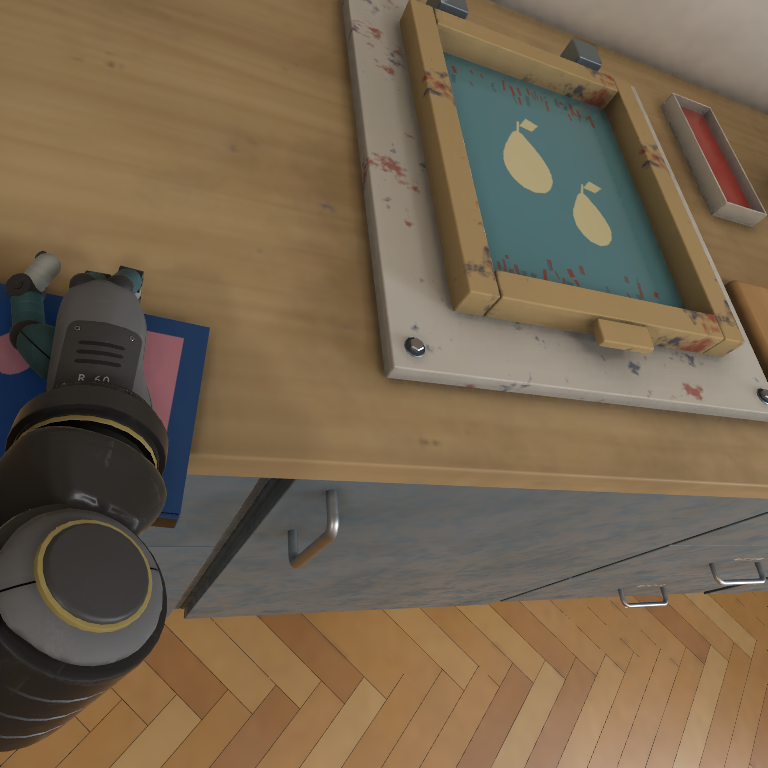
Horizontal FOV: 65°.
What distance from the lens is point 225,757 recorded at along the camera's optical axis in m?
1.03

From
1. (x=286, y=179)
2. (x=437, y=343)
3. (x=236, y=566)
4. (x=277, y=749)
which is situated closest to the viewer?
(x=437, y=343)

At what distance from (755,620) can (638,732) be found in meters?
0.56

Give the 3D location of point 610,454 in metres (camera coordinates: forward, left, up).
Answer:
(0.520, -0.195, -0.061)

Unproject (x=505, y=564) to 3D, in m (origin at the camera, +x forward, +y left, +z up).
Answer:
(0.870, -0.175, -0.260)

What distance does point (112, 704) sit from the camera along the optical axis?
1.01 metres

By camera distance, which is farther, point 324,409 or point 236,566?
point 236,566

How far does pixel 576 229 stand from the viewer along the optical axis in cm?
62.6

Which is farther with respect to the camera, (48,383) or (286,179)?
(286,179)

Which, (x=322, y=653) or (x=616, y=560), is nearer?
(x=616, y=560)

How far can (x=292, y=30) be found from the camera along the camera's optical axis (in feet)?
2.07

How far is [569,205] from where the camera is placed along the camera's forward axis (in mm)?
642

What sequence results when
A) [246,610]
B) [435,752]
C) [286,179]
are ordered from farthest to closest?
1. [435,752]
2. [246,610]
3. [286,179]

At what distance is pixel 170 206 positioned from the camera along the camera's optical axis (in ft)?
1.51

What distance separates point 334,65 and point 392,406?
1.298ft

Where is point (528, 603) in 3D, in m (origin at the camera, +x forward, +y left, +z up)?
(1.407, -0.337, -0.512)

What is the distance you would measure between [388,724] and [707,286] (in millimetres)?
985

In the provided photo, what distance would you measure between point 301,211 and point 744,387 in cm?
47.4

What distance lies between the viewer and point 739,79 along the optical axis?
3.312 feet

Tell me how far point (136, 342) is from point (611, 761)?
1.44 m

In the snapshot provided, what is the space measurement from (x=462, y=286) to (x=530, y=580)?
70.1 cm

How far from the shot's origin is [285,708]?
3.627 ft

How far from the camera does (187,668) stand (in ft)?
3.52
